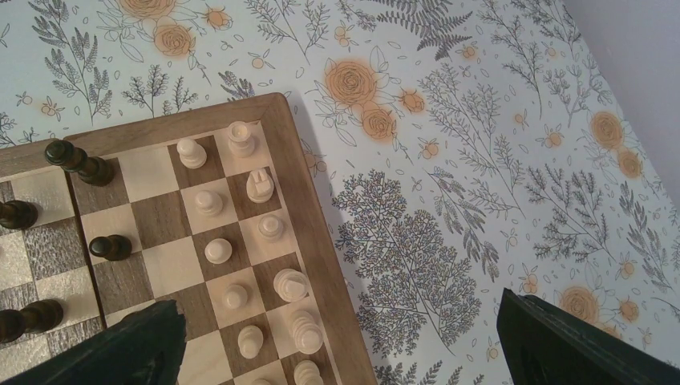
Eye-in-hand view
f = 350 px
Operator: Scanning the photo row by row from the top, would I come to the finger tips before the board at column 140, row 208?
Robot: No.
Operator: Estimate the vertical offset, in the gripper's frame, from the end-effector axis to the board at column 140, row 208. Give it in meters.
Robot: Move the gripper 0.028 meters down.
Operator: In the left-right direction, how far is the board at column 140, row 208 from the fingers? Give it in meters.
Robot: Best guess: 0.131 meters to the left.
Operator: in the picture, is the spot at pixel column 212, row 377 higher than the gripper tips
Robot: No.
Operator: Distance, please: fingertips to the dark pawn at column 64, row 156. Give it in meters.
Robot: The gap is 0.168 meters.
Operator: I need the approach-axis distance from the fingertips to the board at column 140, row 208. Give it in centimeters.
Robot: Around 11.6 centimeters to go.
